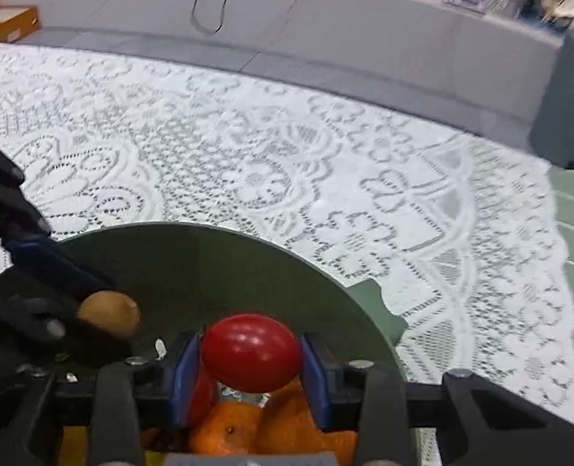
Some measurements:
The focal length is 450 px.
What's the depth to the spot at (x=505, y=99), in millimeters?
1371 millimeters

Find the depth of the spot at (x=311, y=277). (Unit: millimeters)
198 millimeters

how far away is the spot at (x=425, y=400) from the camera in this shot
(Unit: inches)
3.5 inches

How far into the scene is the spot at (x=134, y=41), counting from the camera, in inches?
63.0 inches

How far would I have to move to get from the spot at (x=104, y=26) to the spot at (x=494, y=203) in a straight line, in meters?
1.775 meters

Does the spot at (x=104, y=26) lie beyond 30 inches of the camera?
yes

